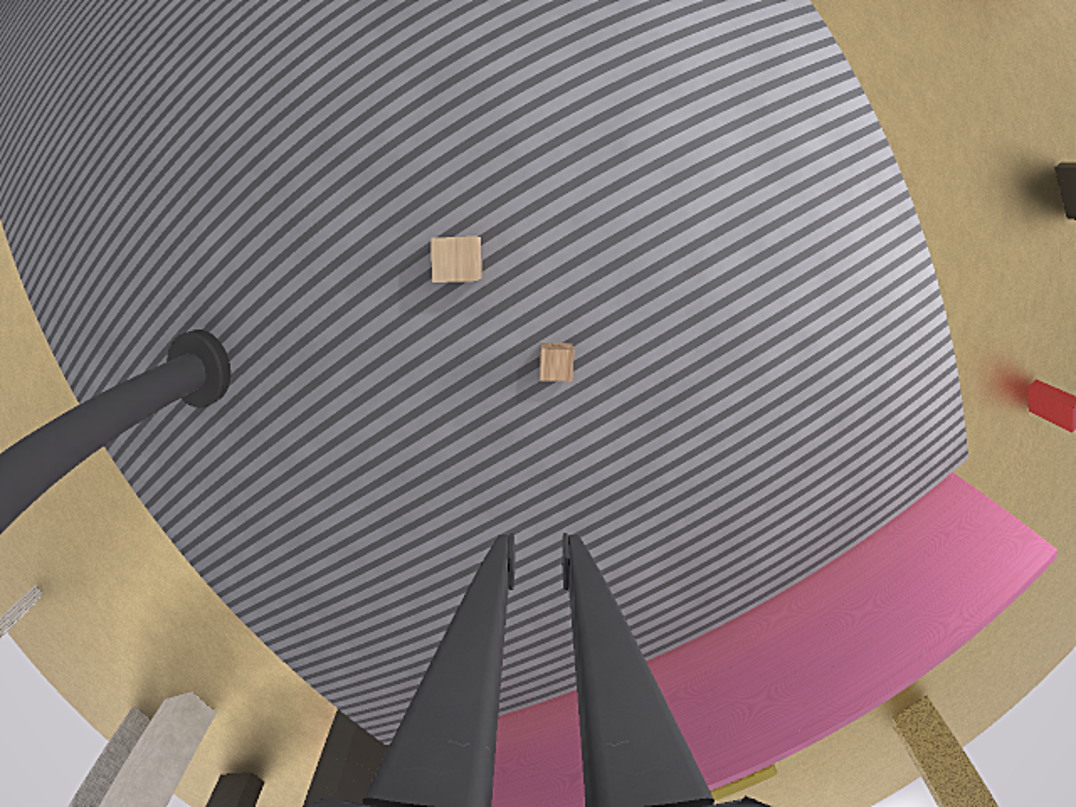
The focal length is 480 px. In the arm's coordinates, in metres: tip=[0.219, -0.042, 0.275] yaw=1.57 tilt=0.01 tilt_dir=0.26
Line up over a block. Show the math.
Block: pixel (557, 362)
Spot straight below the gripper: (537, 354)
Offset right in the image ≈ 0.017 m
Offset up in the image ≈ 0.000 m
Image right, in the arm's axes = (cos(yaw), sin(yaw)) = (cos(1.57), sin(1.57)) = (0.001, 1.000)
Image up, in the arm's axes = (-sin(yaw), cos(yaw)) = (-1.000, 0.001)
Move = offset right · image right + offset up · image up = 0.017 · (0.001, 1.000) + 0.000 · (-1.000, 0.001) = (0.000, 0.017) m
New position = tip + move = (0.219, -0.042) + (0.000, 0.017) = (0.219, -0.025) m
Length of the move = √(0.000² + 0.017²) = 0.017 m
Lined up already (within 0.02 m)? 0.017 < 0.02, so yes
